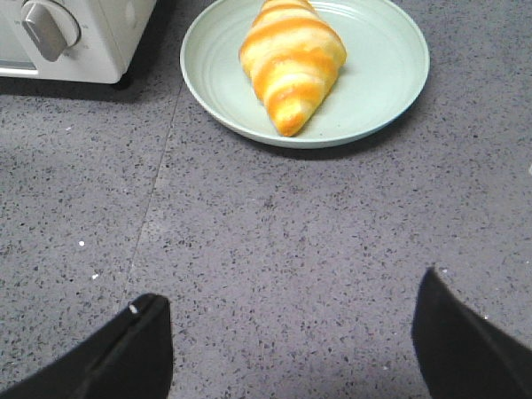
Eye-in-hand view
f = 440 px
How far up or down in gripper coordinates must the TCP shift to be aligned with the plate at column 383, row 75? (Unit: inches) Up by 1.6 in
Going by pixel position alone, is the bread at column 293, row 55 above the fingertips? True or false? True
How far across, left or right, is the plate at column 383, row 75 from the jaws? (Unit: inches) Right by 3.1 in
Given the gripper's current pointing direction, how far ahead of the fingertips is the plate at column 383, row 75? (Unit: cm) 27.9 cm
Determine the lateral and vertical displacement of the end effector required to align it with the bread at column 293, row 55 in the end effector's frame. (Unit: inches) Right by 0.2 in, up by 2.3 in
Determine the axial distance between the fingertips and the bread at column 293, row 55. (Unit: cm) 24.1 cm
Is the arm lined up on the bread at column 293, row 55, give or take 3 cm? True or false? False
